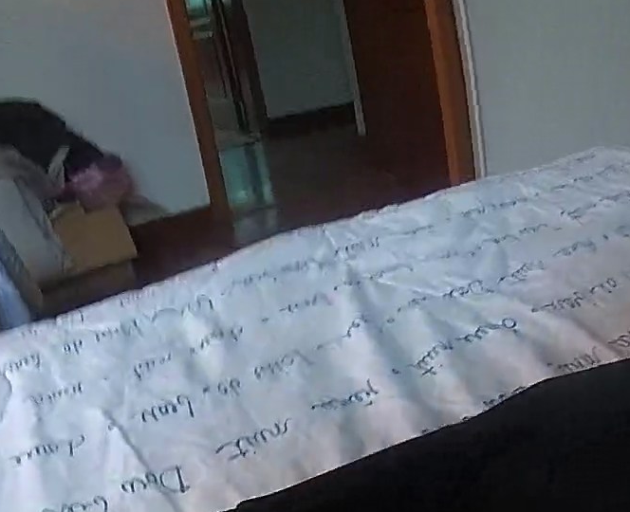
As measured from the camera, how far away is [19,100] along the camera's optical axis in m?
2.203

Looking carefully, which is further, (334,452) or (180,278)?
(180,278)

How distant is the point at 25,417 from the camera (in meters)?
0.433

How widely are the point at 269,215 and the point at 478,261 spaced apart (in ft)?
7.681

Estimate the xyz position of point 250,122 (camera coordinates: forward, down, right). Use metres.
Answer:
(4.293, -0.822, -0.369)

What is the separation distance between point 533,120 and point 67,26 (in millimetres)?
1566

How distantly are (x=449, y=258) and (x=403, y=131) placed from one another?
77.05 inches

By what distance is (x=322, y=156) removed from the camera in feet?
12.023

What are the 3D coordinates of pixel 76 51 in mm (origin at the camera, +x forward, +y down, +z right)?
(2283, -733, -781)

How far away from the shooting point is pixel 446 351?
0.444 meters

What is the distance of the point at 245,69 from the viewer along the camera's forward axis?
414.8 cm

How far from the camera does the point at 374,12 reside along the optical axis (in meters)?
2.581

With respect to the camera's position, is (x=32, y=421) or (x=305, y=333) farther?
(x=305, y=333)

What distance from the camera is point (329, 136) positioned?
4003 mm

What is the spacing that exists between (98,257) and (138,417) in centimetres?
175.2

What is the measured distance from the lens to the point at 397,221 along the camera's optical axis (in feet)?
2.238

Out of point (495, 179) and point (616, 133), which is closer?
point (495, 179)
